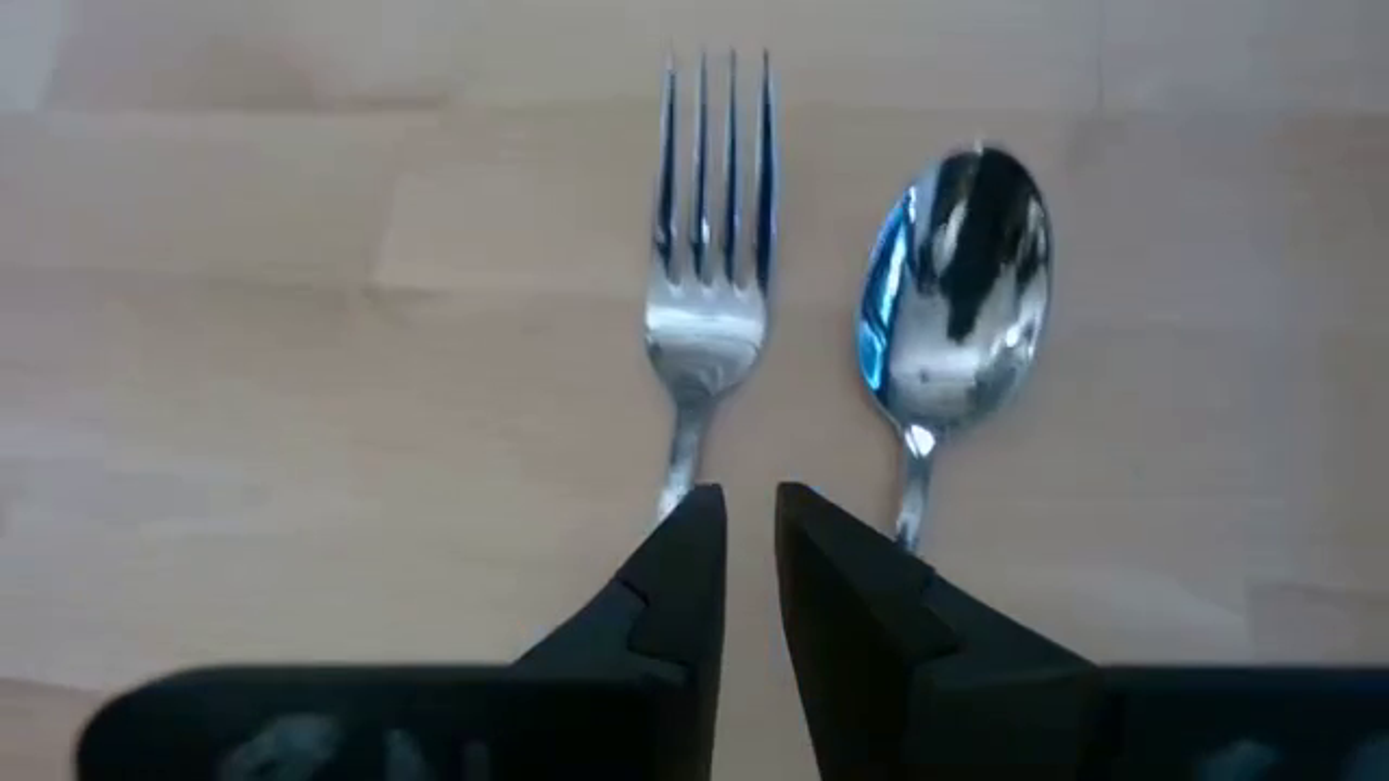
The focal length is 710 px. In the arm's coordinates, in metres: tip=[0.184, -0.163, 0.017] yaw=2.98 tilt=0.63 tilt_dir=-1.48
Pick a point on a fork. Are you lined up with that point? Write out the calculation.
Fork: at (706, 291)
Spot straight below the gripper: (774, 523)
Gap right in the image ≈ -0.013 m
Gap up in the image ≈ 0.051 m
Image right, in the arm's axes = (cos(yaw), sin(yaw)) = (cos(2.98), sin(2.98)) = (-0.987, 0.161)
Image up, in the arm's axes = (-sin(yaw), cos(yaw)) = (-0.161, -0.987)
Move = gap right × image right + gap up × image up = -0.013 × (-0.987, 0.161) + 0.051 × (-0.161, -0.987) = (0.005, -0.052) m
Target = tip + move = (0.184, -0.163) + (0.005, -0.052) = (0.189, -0.215) m
Distance to move = √(0.005² + (-0.052)²) = 0.052 m
Lined up (within 0.02 m)? 0.052 ≥ 0.02, so no
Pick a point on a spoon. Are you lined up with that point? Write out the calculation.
Spoon: at (958, 289)
Spot straight below the gripper: (774, 523)
Gap right in the image ≈ 0.038 m
Gap up in the image ≈ 0.043 m
Image right, in the arm's axes = (cos(yaw), sin(yaw)) = (cos(2.98), sin(2.98)) = (-0.987, 0.161)
Image up, in the arm's axes = (-sin(yaw), cos(yaw)) = (-0.161, -0.987)
Move = gap right × image right + gap up × image up = 0.038 × (-0.987, 0.161) + 0.043 × (-0.161, -0.987) = (-0.044, -0.036) m
Target = tip + move = (0.184, -0.163) + (-0.044, -0.036) = (0.140, -0.199) m
Distance to move = √((-0.044)² + (-0.036)²) = 0.057 m
Lined up (within 0.02 m)? 0.057 ≥ 0.02, so no
